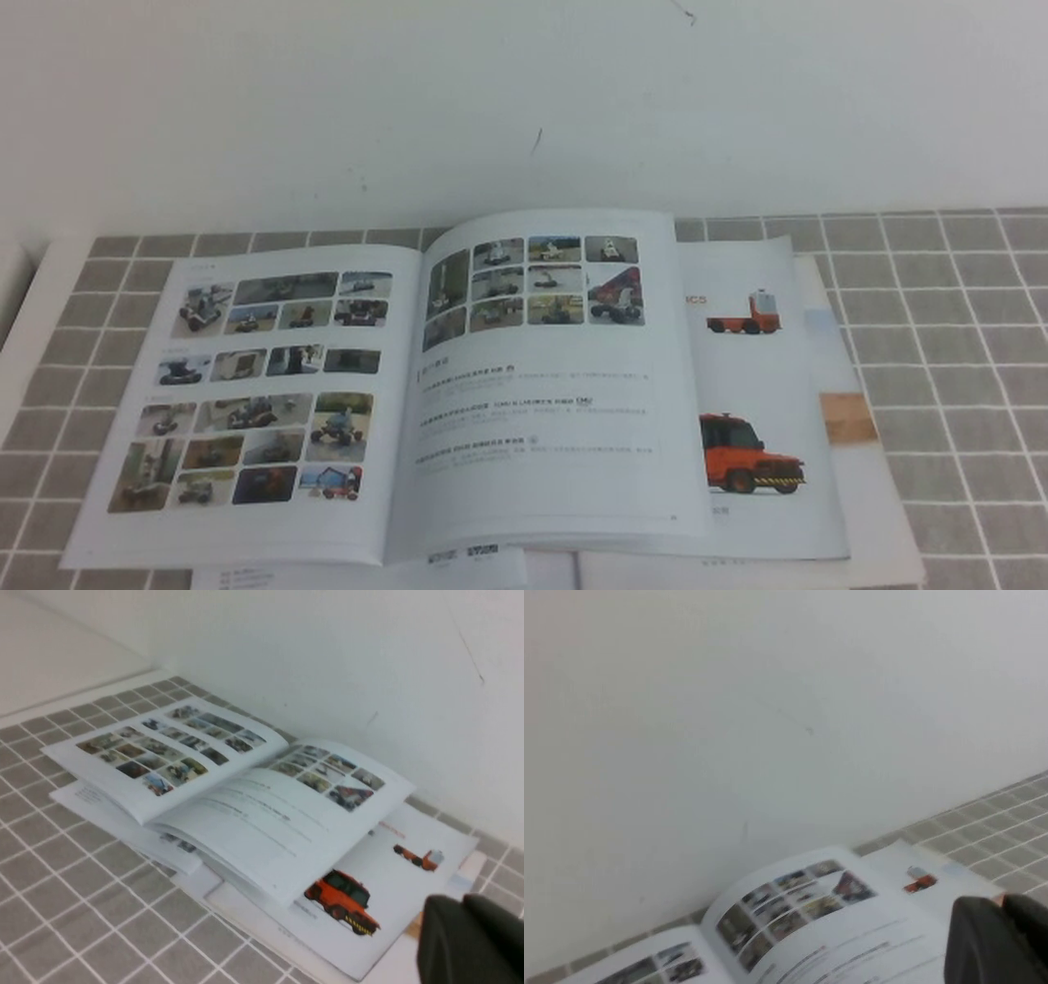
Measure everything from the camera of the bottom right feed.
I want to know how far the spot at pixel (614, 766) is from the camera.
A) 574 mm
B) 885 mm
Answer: A)
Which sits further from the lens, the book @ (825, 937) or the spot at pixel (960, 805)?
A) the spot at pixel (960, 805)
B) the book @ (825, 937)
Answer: A)
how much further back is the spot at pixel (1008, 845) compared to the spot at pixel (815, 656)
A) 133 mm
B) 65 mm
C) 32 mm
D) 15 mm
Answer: A)
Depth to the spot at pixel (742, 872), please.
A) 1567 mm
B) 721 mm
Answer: B)
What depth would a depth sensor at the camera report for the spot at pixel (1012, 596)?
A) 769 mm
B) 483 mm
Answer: A)
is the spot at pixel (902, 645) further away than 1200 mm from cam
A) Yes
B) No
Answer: B)
